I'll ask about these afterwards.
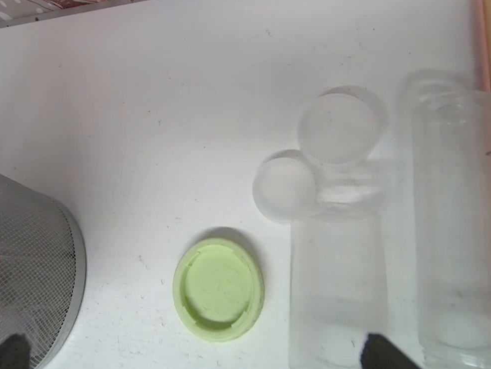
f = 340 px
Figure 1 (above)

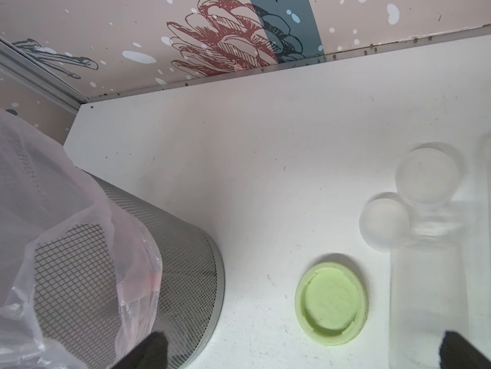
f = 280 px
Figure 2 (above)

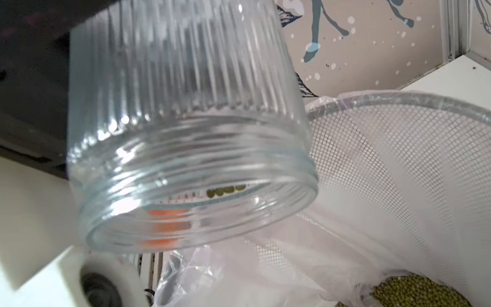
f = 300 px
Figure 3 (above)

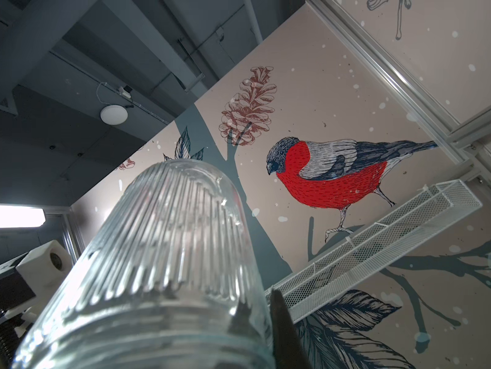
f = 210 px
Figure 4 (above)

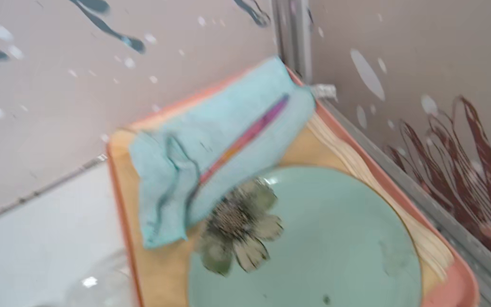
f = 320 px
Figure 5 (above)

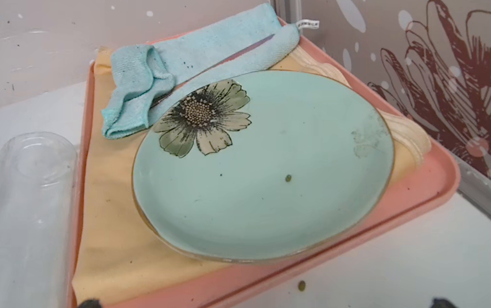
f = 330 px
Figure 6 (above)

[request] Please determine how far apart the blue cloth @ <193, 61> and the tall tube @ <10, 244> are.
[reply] 0.249m
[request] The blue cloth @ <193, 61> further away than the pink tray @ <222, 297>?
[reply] yes
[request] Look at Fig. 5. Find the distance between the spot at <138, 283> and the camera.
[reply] 0.300m
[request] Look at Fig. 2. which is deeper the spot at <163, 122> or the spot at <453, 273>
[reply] the spot at <163, 122>
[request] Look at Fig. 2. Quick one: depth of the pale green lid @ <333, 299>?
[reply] 0.292m
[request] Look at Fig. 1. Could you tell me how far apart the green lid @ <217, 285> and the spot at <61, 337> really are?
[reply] 0.163m
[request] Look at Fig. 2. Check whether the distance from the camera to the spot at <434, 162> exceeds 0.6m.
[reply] no
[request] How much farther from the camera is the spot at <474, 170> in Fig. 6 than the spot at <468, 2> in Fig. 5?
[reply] 0.056m
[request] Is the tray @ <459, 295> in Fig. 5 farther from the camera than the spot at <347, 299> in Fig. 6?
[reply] yes
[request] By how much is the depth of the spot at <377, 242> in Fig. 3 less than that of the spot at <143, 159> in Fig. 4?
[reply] 0.430m
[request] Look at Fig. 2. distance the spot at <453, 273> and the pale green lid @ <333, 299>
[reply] 0.126m
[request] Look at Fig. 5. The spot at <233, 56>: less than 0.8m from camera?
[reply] yes
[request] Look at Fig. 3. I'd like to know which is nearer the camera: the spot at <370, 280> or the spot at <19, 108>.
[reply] the spot at <19, 108>
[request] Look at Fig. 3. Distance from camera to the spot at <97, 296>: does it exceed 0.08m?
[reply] yes
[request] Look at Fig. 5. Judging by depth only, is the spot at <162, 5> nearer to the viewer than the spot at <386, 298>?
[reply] no
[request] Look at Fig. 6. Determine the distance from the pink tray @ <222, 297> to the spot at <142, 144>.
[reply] 0.134m
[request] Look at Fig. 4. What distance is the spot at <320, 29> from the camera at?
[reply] 0.572m
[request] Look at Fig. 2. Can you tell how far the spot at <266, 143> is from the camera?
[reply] 0.427m
